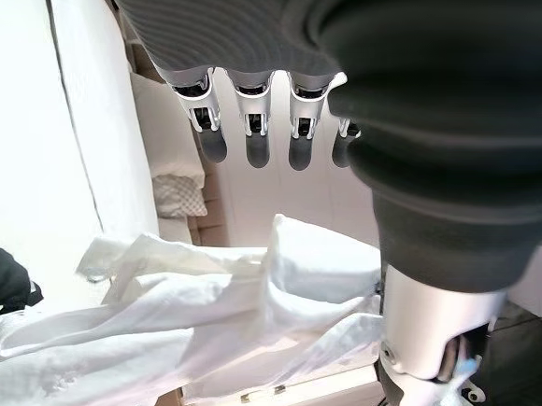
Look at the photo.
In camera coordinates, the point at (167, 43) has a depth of 8 centimeters.
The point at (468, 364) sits 7 centimeters from the camera.
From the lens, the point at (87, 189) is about 85 centimeters away.
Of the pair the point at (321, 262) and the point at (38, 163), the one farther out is the point at (38, 163).
